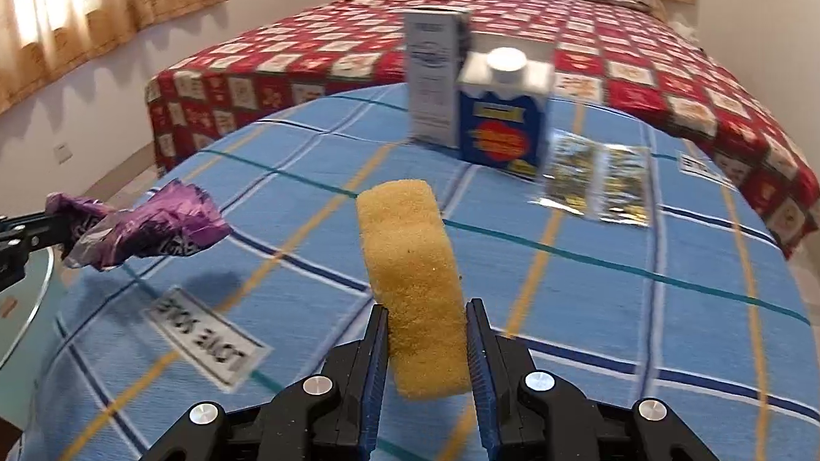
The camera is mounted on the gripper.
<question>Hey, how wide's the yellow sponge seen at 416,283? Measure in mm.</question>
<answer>around 27 mm</answer>
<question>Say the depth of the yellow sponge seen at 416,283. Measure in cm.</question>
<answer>around 12 cm</answer>
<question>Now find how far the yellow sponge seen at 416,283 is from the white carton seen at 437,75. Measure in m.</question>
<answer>around 0.24 m</answer>
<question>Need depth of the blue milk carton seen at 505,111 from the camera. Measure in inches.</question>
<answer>around 11 in</answer>
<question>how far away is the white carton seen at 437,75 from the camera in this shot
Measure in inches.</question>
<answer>around 12 in</answer>
